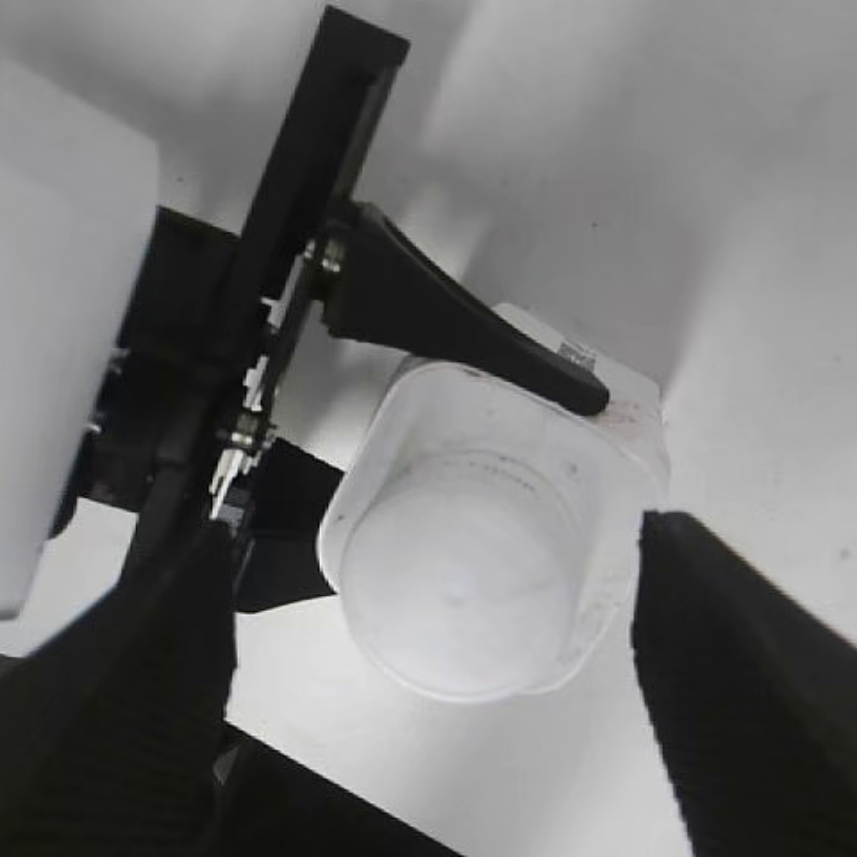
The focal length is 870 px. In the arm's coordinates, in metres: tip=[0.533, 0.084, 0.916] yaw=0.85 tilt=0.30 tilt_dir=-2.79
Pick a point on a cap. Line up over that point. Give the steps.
Cap: pixel (459, 579)
Going straight down, the gripper lands at: (463, 527)
Offset right in the picture ≈ 0.000 m
Offset up in the picture ≈ -0.008 m
Picture right, in the arm's axes = (cos(yaw), sin(yaw)) = (cos(0.85), sin(0.85)) = (0.660, 0.751)
Picture up, in the arm's axes = (-sin(yaw), cos(yaw)) = (-0.751, 0.660)
Move = offset right · picture right + offset up · picture up = 0.000 · (0.660, 0.751) + (-0.008) · (-0.751, 0.660) = (0.006, -0.005) m
New position = tip + move = (0.533, 0.084) + (0.006, -0.005) = (0.539, 0.079) m
Length of the move = √(0.006² + (-0.005)²) = 0.008 m
Lined up before moving (within 0.02 m)? 0.008 < 0.02, so yes
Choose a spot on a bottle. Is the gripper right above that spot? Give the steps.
Bottle: pixel (602, 431)
Going straight down, the gripper lands at: (463, 527)
Offset right in the picture ≈ 0.020 m
Offset up in the picture ≈ 0.007 m
Picture right, in the arm's axes = (cos(yaw), sin(yaw)) = (cos(0.85), sin(0.85)) = (0.660, 0.751)
Picture up, in the arm's axes = (-sin(yaw), cos(yaw)) = (-0.751, 0.660)
Move = offset right · picture right + offset up · picture up = 0.020 · (0.660, 0.751) + 0.007 · (-0.751, 0.660) = (0.008, 0.020) m
New position = tip + move = (0.533, 0.084) + (0.008, 0.020) = (0.541, 0.104) m
Length of the move = √(0.008² + 0.020²) = 0.022 m
Lined up (within 0.02 m)? 0.022 ≥ 0.02, so no
